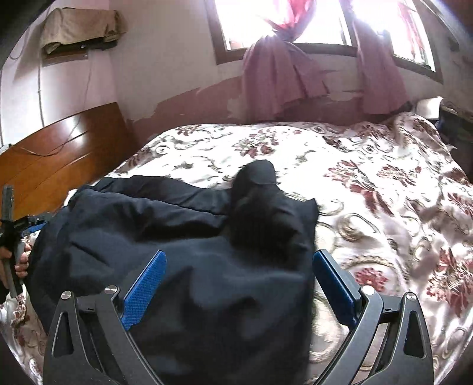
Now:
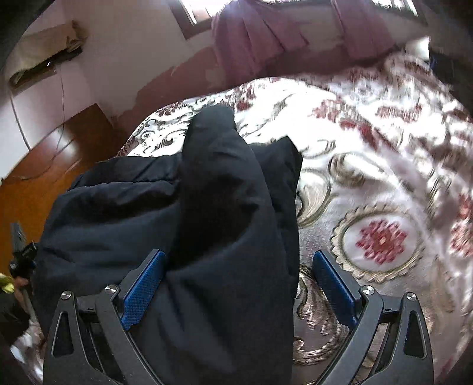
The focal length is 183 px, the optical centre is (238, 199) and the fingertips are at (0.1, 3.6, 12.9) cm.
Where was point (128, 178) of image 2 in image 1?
[174, 201]
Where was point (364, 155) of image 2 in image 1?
[365, 218]
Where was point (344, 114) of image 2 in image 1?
[354, 178]
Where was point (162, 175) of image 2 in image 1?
[208, 207]
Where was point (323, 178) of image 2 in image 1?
[332, 232]
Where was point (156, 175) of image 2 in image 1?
[201, 205]
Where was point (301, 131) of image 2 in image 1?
[318, 189]
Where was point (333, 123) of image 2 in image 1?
[345, 186]
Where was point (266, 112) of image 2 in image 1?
[287, 162]
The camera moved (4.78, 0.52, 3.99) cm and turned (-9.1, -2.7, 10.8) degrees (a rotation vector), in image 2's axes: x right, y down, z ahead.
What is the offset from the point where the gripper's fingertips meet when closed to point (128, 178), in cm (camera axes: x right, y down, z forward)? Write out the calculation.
In image 1: (174, 201)
Lens distortion: too large to triangulate
Estimated depth ≈ 16.5 cm
Right of the camera ≈ -11.5 cm
Down from the camera ≈ -2.2 cm
Offset = (right, down, depth) - fingertips = (-11.5, -2.2, 16.5) - (0.1, 3.6, 12.9) = (-11.6, -5.8, 3.6) cm
Would closing now pinch that exact spot? no
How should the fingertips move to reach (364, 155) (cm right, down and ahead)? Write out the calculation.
In image 1: (365, 218)
Lens distortion: too large to triangulate
Estimated depth ≈ 15.5 cm
Right of the camera ≈ 13.4 cm
Down from the camera ≈ -4.6 cm
Offset = (right, down, depth) - fingertips = (13.4, -4.6, 15.5) - (0.1, 3.6, 12.9) = (13.3, -8.2, 2.6) cm
Would closing now pinch that exact spot? no
